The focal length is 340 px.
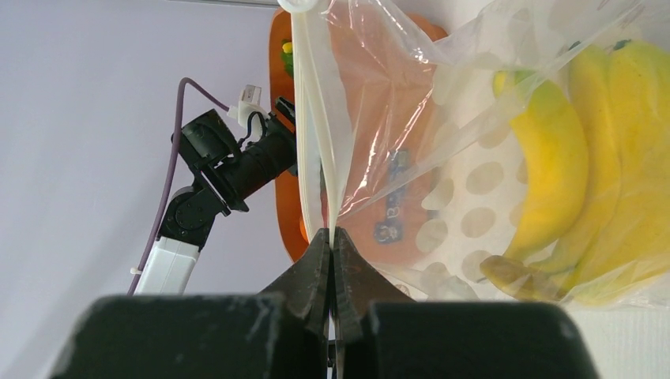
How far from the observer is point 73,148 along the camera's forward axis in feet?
2.293

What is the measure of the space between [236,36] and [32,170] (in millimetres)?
513

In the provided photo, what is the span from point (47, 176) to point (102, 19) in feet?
1.142

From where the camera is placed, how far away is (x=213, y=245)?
2.532 ft

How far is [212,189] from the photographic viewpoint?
16.62 inches

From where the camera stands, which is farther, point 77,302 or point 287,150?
point 77,302

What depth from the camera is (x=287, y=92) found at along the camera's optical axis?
58.5cm

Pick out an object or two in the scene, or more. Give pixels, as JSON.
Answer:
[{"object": "zip-top bag", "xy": [467, 118]}]

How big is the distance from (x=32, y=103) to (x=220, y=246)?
1.534ft

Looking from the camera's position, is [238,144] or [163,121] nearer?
[238,144]

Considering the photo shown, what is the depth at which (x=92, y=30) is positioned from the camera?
0.711m

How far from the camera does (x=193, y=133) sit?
1.353 feet

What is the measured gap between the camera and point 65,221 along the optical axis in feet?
2.274

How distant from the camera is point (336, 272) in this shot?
95 mm

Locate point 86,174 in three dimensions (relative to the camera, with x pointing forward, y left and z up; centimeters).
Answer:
(70.6, 51.4, 2.7)

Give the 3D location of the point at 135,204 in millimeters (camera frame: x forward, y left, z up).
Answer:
(736, 428, -36)

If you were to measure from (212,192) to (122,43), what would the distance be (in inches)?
21.09
